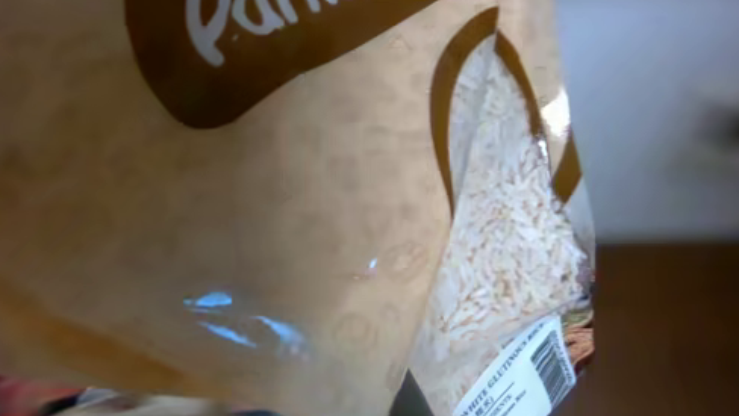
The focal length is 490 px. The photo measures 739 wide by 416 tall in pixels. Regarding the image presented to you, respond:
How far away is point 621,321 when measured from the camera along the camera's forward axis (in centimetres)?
60.7

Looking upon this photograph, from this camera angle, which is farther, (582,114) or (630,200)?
(630,200)

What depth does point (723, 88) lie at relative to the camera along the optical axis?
0.488 metres

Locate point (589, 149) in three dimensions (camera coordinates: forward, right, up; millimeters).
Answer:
(553, 250, 67)

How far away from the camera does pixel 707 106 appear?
0.506 m

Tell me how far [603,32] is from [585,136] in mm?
135

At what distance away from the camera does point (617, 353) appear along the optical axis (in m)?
0.583

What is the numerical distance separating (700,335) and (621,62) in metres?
0.360

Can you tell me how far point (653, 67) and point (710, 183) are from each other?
0.239 meters

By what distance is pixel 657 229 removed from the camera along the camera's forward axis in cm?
68.4

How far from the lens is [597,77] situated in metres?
0.472

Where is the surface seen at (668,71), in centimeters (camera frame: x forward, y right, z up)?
(46.9, 29.0, 13.2)

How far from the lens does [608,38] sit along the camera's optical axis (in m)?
0.437

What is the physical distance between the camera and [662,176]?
1.955 feet

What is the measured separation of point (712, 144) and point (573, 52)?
0.794ft

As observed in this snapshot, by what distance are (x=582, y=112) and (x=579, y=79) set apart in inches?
1.85

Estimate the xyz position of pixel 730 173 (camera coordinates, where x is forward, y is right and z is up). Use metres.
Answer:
(0.596, 0.445, 0.043)

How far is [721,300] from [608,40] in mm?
397

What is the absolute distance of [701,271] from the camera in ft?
2.104
